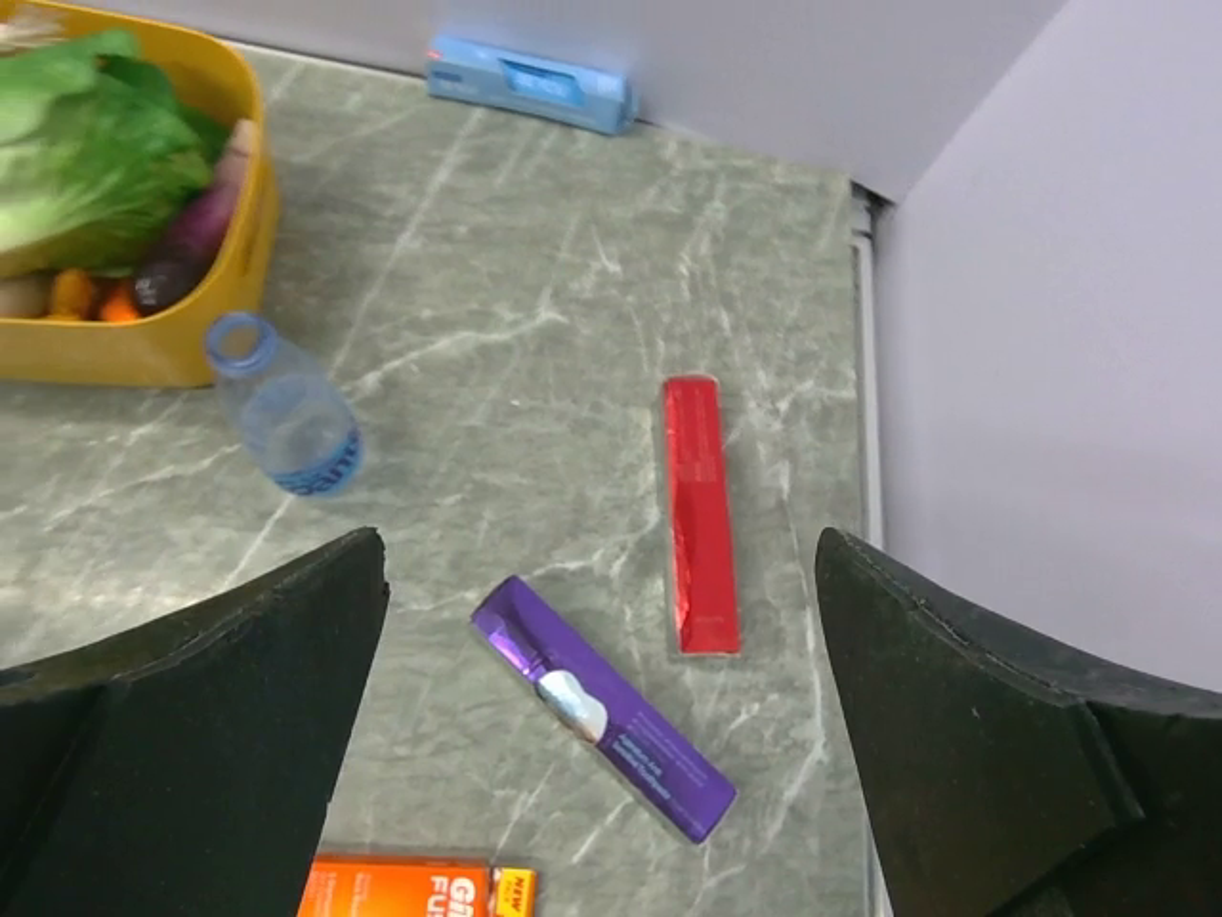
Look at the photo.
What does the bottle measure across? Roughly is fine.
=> Approximately 0.05 m
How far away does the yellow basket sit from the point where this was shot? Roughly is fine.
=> Approximately 0.43 m
